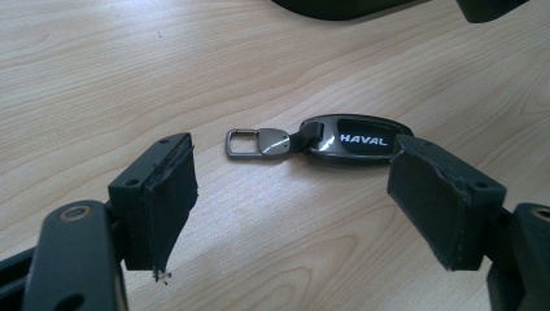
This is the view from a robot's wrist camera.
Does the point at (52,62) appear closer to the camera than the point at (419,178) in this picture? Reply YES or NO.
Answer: NO
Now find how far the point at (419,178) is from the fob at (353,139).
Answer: Roughly 11.0 centimeters
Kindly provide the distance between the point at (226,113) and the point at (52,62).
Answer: Roughly 12.5 centimeters
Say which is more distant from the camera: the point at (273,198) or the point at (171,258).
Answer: The point at (273,198)
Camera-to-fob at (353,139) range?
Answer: Roughly 19.7 centimeters
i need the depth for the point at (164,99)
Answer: Roughly 19.7 centimeters
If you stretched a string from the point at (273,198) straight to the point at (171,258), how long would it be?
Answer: Roughly 6.7 centimeters
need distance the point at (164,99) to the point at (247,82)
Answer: Roughly 6.3 centimeters
